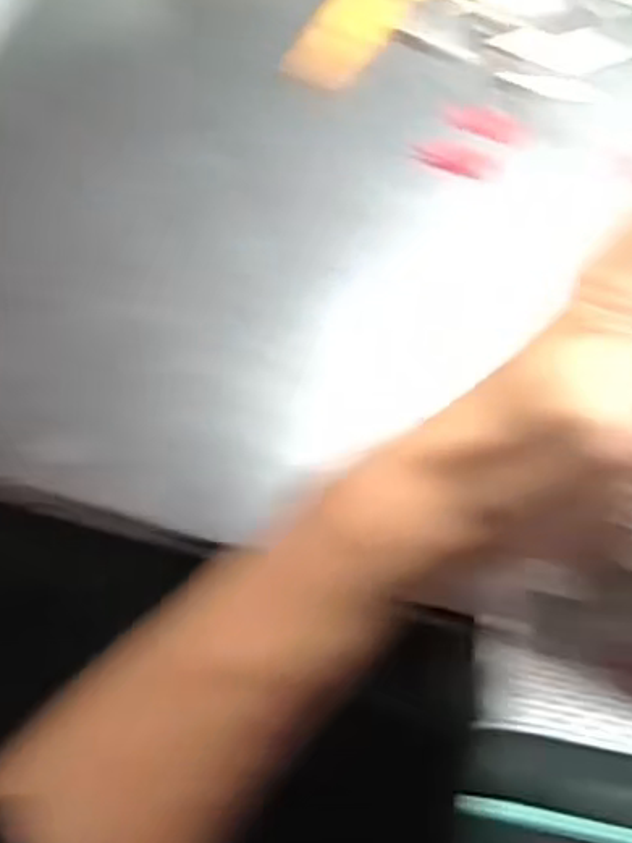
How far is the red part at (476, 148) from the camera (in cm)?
41.6
